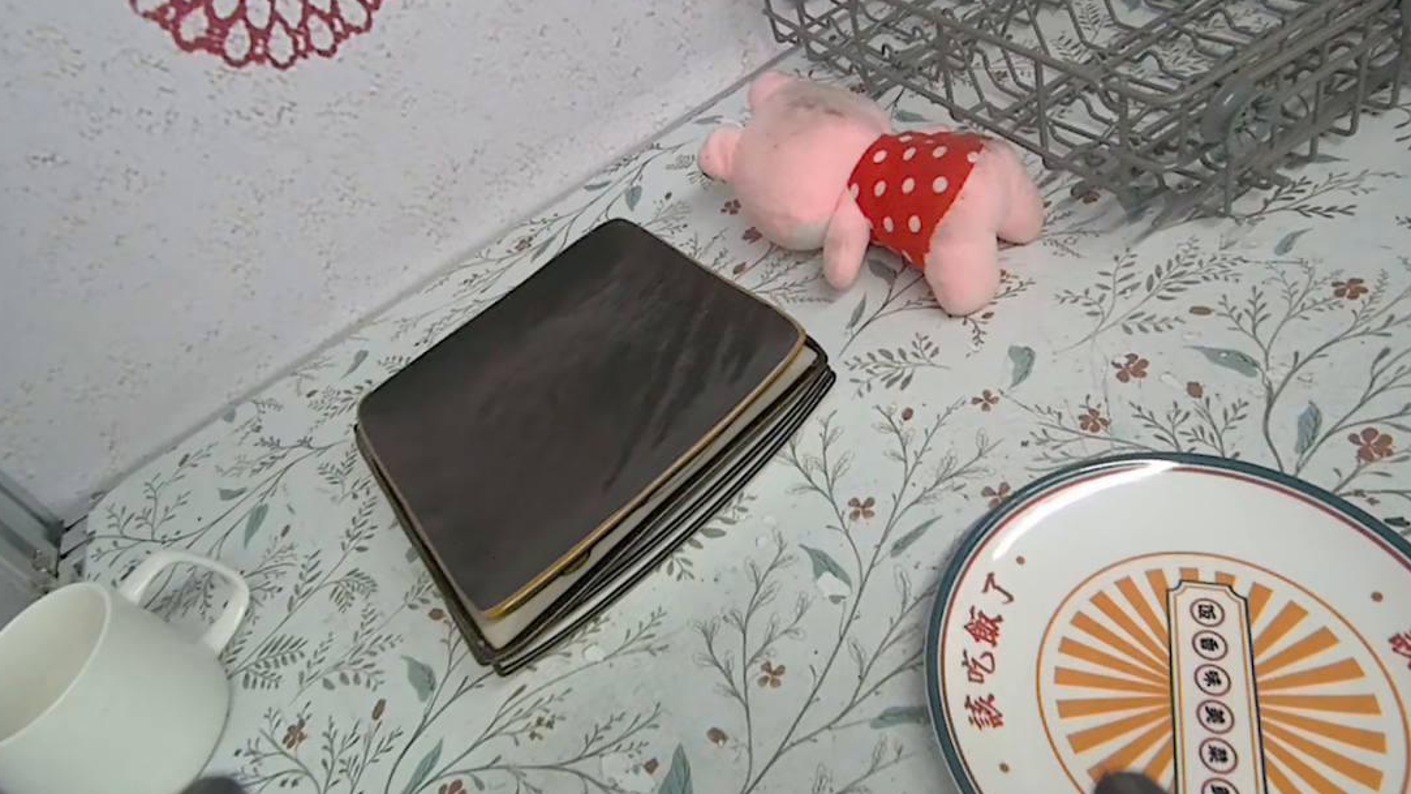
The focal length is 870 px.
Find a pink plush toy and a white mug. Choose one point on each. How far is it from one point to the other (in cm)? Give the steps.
Pink plush toy: pixel (838, 187), depth: about 51.2 cm
White mug: pixel (91, 703), depth: about 39.5 cm
Gap across the image: about 42.7 cm
Depth gap = 51.2 - 39.5 = 11.7 cm
Straight-line distance = sqrt(gap across the image^2 + depth gap^2) = sqrt(42.7^2 + 11.7^2) = 44.3 cm
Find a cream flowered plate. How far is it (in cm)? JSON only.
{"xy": [1186, 621], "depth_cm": 32.9}
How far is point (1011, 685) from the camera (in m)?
0.335
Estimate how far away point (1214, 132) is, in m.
0.440
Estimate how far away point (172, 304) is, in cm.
66.7
